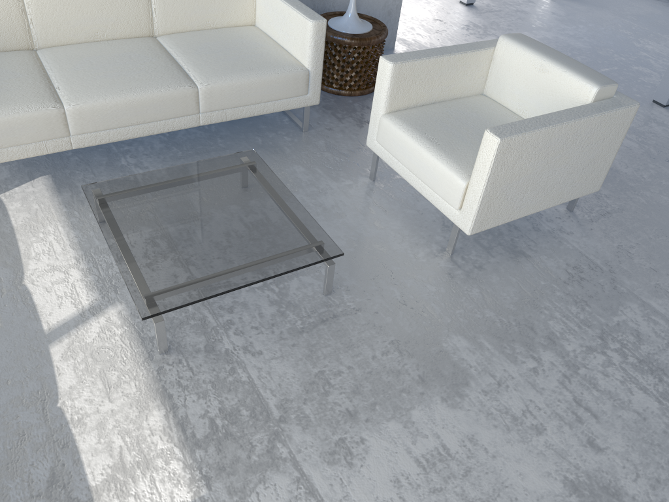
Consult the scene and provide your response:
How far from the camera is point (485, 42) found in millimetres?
2713

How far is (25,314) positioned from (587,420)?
1905 mm

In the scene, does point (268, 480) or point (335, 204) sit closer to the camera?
point (268, 480)

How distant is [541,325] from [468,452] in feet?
2.16

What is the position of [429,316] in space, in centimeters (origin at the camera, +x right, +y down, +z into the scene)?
(35, 24, 215)

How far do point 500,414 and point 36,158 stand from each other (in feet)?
7.50

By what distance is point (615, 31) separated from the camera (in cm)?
491

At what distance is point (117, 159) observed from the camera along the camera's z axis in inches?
108

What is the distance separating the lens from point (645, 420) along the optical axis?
1895mm

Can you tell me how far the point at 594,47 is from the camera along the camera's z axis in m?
4.55

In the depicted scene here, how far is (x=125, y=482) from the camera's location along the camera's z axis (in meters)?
1.57

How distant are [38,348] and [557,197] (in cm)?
207

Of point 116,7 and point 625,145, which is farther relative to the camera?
point 625,145

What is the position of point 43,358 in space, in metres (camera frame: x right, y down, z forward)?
(-0.93, 0.34, 1.85)

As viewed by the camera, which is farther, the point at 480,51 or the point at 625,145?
the point at 625,145

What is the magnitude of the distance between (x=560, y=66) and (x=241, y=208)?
4.73ft

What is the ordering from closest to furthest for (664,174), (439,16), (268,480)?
1. (268,480)
2. (664,174)
3. (439,16)

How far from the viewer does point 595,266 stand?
2478 mm

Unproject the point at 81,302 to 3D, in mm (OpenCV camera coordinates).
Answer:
(-890, 183, 2041)

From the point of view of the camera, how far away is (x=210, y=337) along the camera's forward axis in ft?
6.49

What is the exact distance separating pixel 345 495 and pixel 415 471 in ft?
0.72

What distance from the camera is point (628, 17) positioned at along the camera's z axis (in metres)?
5.25

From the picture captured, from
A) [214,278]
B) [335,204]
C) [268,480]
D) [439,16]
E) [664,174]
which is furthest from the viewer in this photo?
[439,16]
